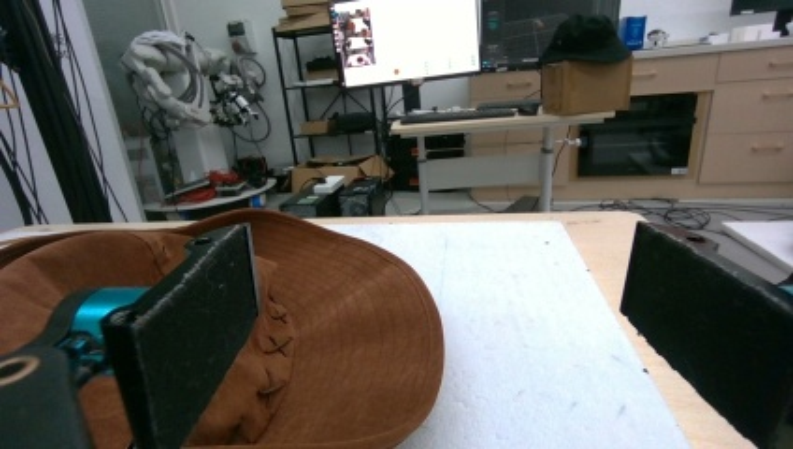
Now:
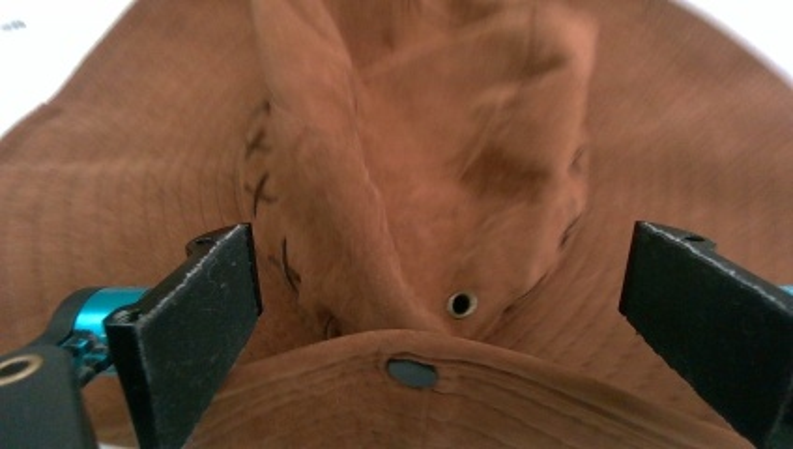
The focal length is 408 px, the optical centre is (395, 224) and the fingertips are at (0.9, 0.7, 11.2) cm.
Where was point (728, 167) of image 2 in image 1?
[378, 314]
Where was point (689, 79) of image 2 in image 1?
[356, 280]
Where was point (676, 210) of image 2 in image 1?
[350, 352]
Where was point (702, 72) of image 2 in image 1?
[363, 275]
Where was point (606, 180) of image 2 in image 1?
[306, 355]
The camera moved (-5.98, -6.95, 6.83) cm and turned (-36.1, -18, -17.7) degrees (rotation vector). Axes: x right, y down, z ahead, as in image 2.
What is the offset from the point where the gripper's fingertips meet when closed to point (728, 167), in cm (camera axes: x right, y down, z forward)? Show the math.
Match in image 1: (378, 314)
Lens distortion: small
With the camera's turn undone = (378, 314) rotated by (36.1, 18, 17.7) degrees = (529, 58)
Shift in x = 529 - 728 = -199 px
Pixels from centre = 529 - 395 = 134 px
Depth = (focal length × move right - pixels from centre × move ahead) / shift = (408 × (-5.98) - 134 × 6.83) / (-199) = (-2439.84 - 915.22) / (-199) = -3355.06 / (-199) = 16.9 cm
Right of the camera = (x - centre x) × depth / focal length = (728 - 395) × 16.9 / 408 = 13.8 cm
Down from the camera = (y - centre y) × depth / focal length = (167 - 224) × 16.9 / 408 = -2.4 cm
From the fingertips = (right, down, depth) - fingertips = (13.8, -2.4, 16.9) - (0.9, 0.7, 11.2) = (12.9, -3.1, 5.7) cm
Between the fingers? no
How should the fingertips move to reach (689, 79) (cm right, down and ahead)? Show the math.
Match in image 1: (356, 280)
Lens distortion: small
With the camera's turn undone = (356, 280) rotated by (36.1, 18, 17.7) degrees = (519, 10)
Shift in x = 519 - 689 = -170 px
Pixels from centre = 519 - 395 = 124 px
Depth = (focal length × move right - pixels from centre × move ahead) / shift = (408 × (-5.98) - 124 × 6.83) / (-170) = (-2439.84 - 846.92) / (-170) = -3286.76 / (-170) = 19.3 cm
Right of the camera ≈ 14.0 cm
Down from the camera ≈ -7.0 cm
From the fingertips = (right, down, depth) - fingertips = (14.0, -7.0, 19.3) - (0.9, 0.7, 11.2) = (13.1, -7.7, 8.1) cm
Between the fingers? no
